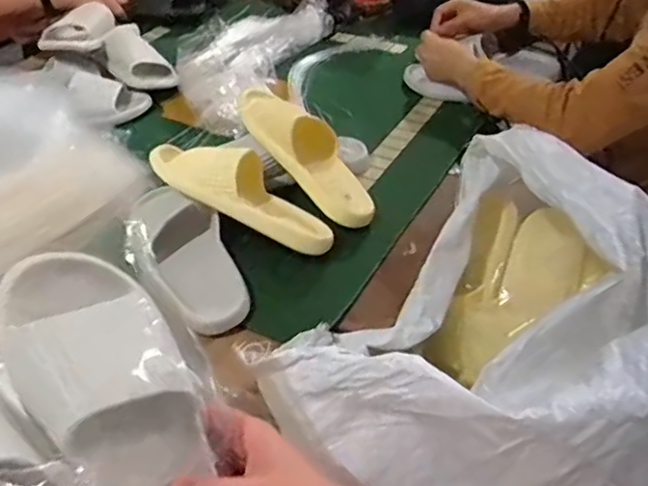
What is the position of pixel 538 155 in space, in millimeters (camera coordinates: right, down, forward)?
(244, -99, 674)

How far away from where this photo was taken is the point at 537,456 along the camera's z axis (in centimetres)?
50.9

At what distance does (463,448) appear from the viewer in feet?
1.715

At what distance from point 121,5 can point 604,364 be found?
1.379 m

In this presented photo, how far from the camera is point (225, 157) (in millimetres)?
784

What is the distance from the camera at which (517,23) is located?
121.2 centimetres

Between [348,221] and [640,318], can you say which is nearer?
[640,318]

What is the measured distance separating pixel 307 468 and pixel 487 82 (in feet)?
2.474

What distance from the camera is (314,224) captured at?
79.7cm

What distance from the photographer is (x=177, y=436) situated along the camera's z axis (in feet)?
1.424

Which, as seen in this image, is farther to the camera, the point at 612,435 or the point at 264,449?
the point at 612,435

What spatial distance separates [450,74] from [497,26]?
23.2cm

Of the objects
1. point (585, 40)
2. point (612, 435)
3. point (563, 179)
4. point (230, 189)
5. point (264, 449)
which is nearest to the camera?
point (264, 449)

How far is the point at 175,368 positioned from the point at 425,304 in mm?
361

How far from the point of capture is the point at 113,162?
898 millimetres

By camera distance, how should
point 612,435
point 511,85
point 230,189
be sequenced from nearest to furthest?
point 612,435, point 230,189, point 511,85

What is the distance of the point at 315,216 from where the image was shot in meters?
0.816

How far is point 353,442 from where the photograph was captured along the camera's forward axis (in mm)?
551

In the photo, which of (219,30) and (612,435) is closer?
(612,435)

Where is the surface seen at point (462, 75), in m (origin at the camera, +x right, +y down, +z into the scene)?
(0.248, -0.299, 1.061)

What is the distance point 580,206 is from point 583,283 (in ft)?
0.335

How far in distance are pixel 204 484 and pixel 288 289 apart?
14.44 inches

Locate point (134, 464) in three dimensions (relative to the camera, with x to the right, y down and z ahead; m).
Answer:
(-0.132, 0.154, 0.412)
